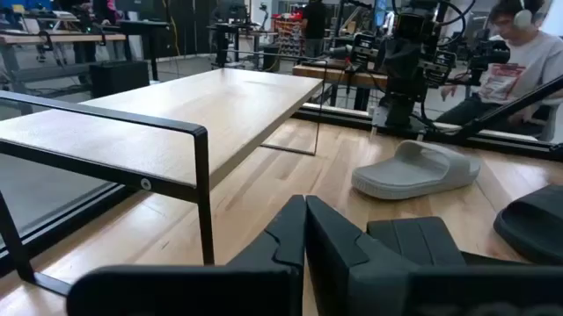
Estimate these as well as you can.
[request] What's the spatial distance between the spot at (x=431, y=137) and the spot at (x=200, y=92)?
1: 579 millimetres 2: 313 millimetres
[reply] 1
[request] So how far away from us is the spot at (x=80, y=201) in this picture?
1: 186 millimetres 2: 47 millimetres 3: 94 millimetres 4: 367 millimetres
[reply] 4
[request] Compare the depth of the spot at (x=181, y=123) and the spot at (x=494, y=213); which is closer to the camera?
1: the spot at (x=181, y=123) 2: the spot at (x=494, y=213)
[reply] 1
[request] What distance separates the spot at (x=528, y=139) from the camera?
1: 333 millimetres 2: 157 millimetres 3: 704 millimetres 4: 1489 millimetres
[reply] 3
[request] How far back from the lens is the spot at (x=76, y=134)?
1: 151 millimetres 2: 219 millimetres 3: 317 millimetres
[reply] 2
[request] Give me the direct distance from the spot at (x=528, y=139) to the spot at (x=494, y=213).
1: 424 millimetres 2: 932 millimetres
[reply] 1
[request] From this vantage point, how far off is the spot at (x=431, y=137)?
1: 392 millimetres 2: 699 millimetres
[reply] 2
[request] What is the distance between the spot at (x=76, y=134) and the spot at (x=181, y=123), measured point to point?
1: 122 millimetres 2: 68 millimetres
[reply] 1
